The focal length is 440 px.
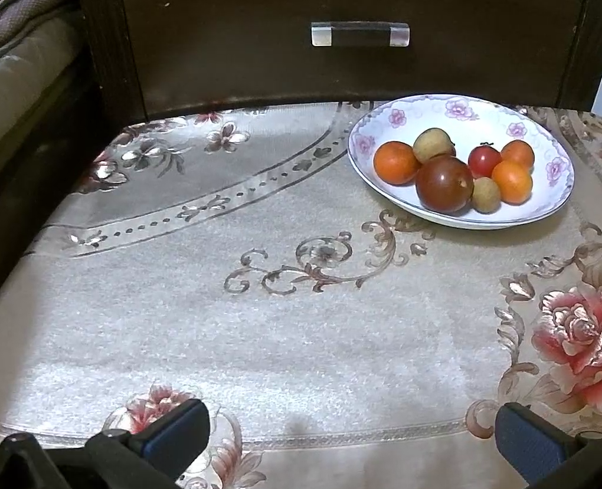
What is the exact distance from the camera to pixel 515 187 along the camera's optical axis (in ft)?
0.992

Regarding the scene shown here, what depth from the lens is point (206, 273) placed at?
0.299 meters

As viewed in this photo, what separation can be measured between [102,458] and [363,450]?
0.161m

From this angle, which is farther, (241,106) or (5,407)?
(241,106)

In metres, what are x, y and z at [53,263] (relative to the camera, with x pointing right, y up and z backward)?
(-0.194, -0.009, -0.305)

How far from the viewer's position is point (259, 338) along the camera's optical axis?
0.260 m

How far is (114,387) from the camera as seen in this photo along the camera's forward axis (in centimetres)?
23.8

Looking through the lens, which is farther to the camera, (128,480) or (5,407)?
(5,407)

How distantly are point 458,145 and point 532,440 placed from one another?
0.323 m

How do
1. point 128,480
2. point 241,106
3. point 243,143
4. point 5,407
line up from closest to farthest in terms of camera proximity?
point 128,480 < point 5,407 < point 243,143 < point 241,106

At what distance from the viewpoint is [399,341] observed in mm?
251

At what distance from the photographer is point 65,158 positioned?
0.394 meters

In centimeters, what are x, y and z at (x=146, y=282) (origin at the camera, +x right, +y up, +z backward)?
(-10.9, -2.4, -29.6)

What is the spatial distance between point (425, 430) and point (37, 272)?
294 mm

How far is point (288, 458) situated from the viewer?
0.206 m

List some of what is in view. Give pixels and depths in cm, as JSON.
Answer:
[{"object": "beige flowered cloth", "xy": [288, 318], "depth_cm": 26.9}, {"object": "big dark red tomato", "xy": [444, 183], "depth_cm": 29.2}, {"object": "white floral plate", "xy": [554, 170], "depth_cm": 31.9}]

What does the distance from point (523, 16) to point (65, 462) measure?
47.9 cm

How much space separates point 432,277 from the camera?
0.931 feet
